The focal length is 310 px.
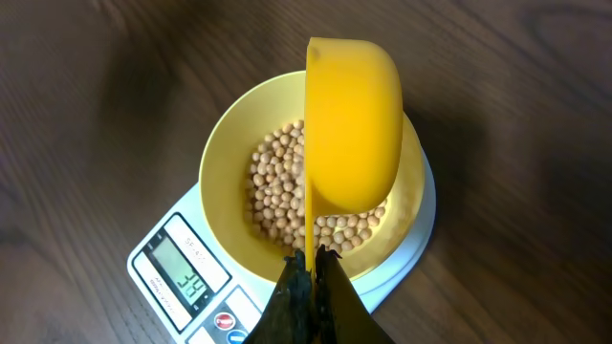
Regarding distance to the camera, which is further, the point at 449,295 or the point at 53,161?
the point at 53,161

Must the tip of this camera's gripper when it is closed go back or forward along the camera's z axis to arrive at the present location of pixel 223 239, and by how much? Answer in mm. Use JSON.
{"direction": "forward", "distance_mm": 67}

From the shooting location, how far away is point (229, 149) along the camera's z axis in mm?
188

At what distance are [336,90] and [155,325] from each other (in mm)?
235

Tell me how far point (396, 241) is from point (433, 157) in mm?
118

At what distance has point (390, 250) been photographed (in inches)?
5.59

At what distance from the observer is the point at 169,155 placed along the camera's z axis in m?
0.276

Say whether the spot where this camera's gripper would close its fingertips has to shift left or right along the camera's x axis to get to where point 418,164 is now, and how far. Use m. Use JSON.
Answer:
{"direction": "right", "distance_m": 0.056}

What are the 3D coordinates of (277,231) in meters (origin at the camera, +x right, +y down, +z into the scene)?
(-0.015, 0.037, 0.189)

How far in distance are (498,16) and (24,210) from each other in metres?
0.459

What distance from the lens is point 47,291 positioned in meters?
0.257

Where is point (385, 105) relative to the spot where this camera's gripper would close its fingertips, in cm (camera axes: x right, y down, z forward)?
(2.6, -5.5, 0.1)

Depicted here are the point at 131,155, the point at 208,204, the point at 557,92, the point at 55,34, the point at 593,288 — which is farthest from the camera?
the point at 55,34

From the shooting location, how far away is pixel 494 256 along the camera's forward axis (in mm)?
211

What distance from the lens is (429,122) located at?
24.7 centimetres

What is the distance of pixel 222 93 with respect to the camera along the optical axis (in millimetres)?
286

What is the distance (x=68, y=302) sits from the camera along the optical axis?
0.824 ft

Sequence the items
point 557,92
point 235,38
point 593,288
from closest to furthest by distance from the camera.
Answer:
point 593,288
point 557,92
point 235,38

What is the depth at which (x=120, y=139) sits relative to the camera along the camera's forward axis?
28.9 cm

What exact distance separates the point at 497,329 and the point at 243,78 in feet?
0.904

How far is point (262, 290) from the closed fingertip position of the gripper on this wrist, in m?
0.125

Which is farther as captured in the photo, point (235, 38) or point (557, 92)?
point (235, 38)

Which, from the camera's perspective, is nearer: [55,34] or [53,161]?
[53,161]

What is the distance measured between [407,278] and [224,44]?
10.41 inches

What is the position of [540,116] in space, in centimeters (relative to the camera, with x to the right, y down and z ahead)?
(18.1, -4.2, 23.4)

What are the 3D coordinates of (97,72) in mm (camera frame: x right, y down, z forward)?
(-214, -102, 319)

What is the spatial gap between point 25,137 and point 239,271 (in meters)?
0.274
